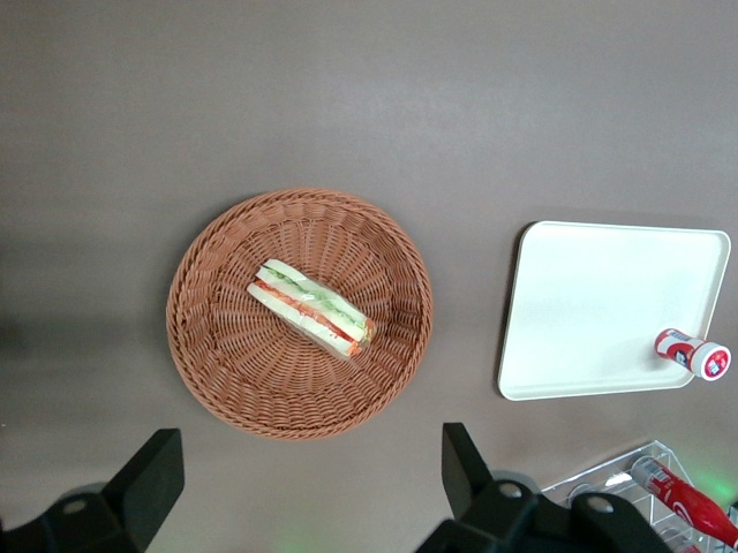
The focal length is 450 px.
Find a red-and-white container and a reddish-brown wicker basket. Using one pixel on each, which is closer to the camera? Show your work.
Red-and-white container: pixel (703, 357), depth ≈ 64.1 cm
Reddish-brown wicker basket: pixel (257, 373), depth ≈ 54.0 cm
Compare the depths: 54.0 < 64.1
Closer to the camera: reddish-brown wicker basket
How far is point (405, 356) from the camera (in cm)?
55.2
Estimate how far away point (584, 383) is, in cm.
69.6
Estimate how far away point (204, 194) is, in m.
0.485
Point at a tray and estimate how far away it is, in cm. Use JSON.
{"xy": [597, 288], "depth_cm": 65.6}
